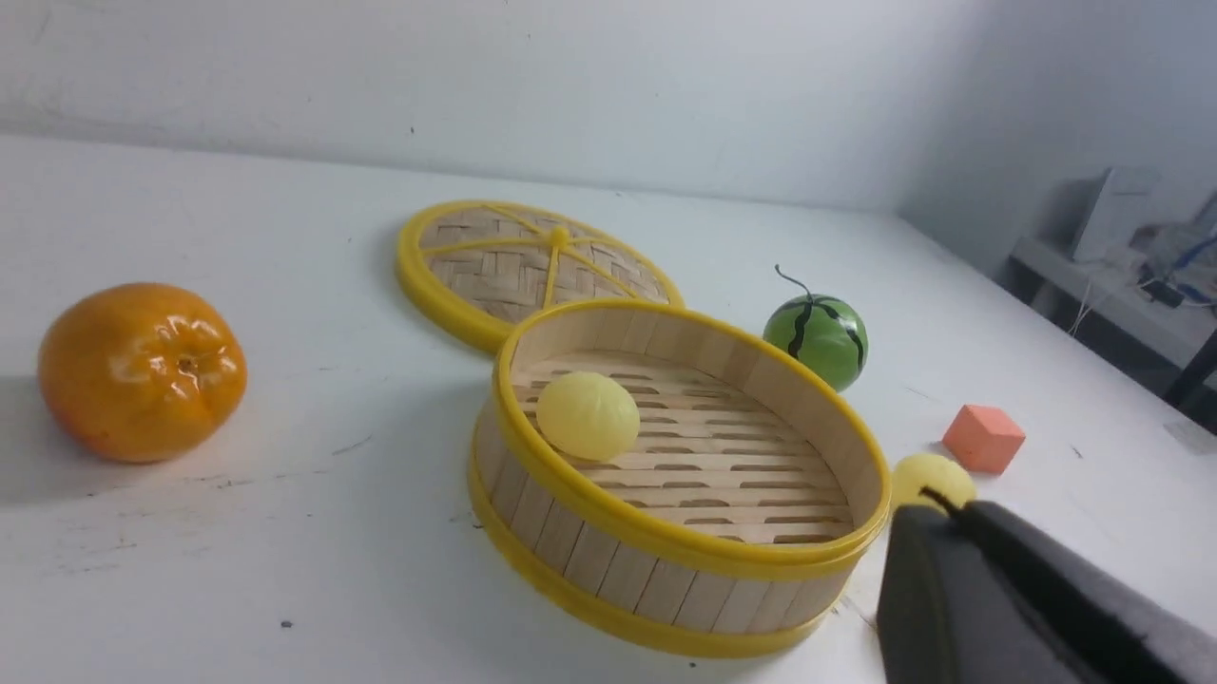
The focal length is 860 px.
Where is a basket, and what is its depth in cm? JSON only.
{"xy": [690, 542], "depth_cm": 36.5}
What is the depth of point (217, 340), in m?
0.391
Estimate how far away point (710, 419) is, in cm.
50.7
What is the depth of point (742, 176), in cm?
101.6
